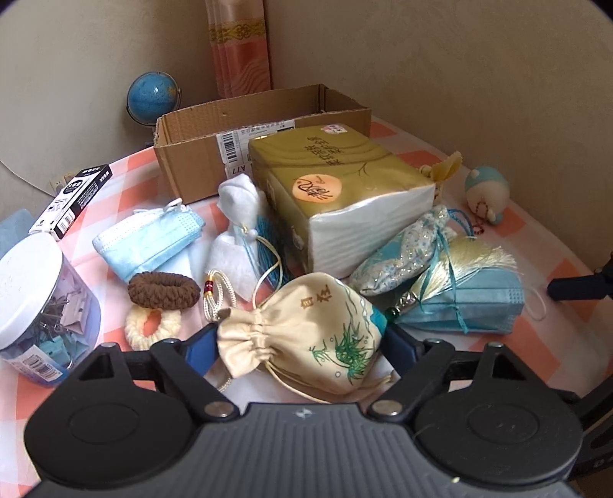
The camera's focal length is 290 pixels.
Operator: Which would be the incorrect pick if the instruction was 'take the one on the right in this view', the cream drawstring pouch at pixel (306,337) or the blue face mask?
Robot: The blue face mask
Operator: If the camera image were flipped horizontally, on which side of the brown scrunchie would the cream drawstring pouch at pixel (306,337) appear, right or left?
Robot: Left
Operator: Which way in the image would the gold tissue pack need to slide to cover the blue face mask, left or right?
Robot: Left
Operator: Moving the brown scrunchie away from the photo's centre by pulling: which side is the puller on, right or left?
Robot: Left
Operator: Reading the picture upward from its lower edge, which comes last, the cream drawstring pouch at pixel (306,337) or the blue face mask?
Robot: The blue face mask
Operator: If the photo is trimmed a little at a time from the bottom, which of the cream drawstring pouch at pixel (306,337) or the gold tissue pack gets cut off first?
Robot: The cream drawstring pouch
